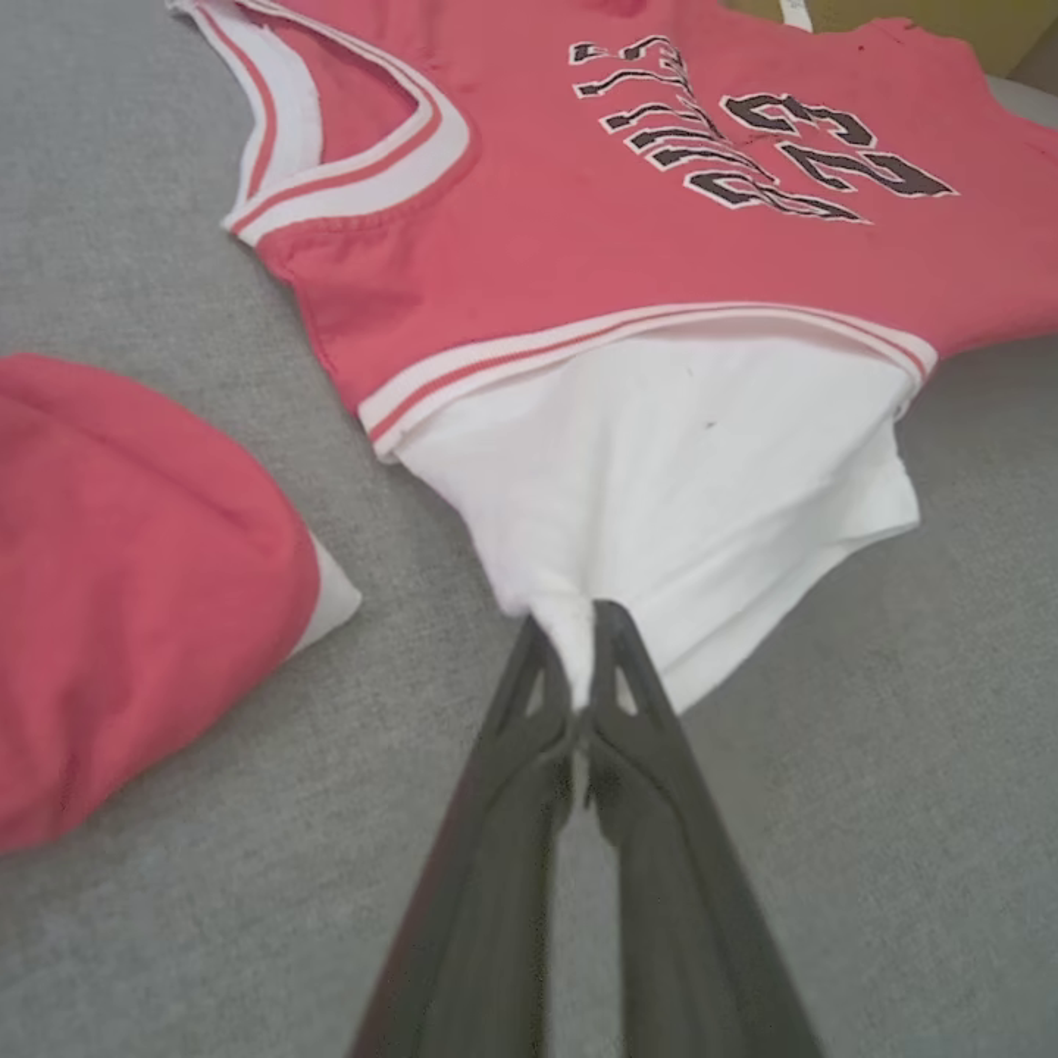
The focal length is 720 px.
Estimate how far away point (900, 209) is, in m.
0.290
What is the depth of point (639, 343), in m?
0.169
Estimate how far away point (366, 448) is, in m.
0.183
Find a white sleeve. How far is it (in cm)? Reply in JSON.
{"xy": [664, 501], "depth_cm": 13.5}
